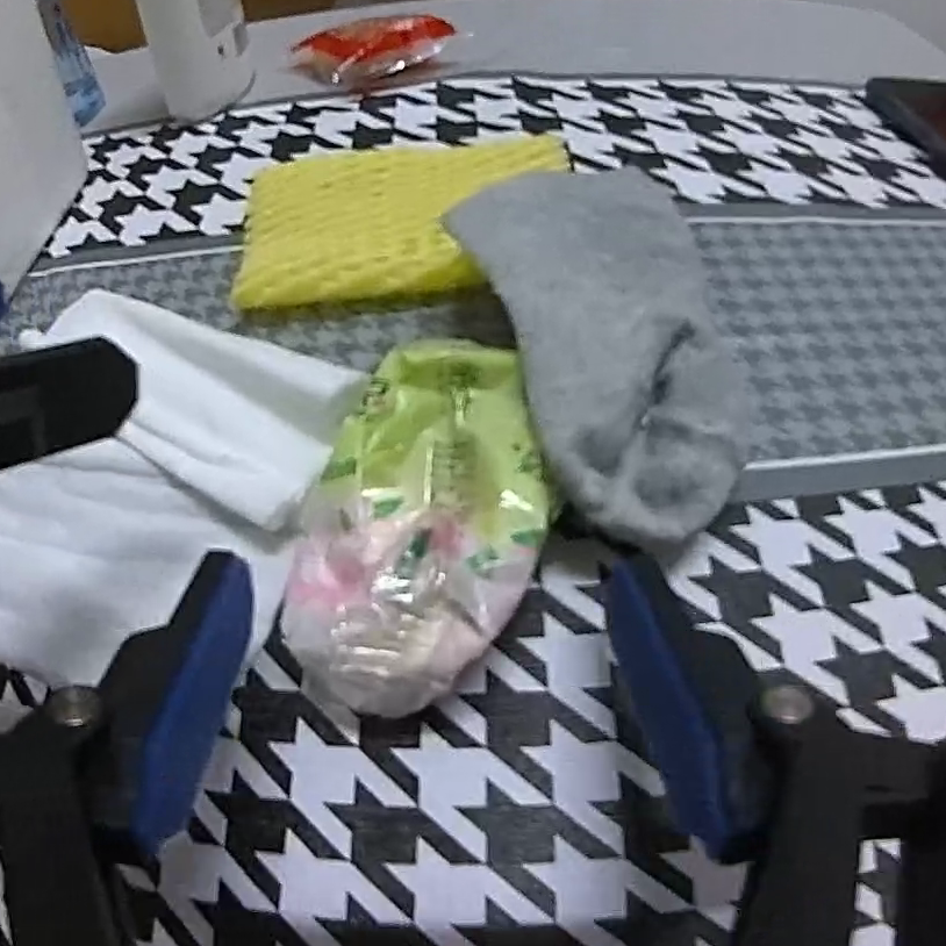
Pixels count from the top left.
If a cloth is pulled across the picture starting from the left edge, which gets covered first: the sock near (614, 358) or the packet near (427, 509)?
The packet.
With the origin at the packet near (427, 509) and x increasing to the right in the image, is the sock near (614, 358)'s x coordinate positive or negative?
Positive.
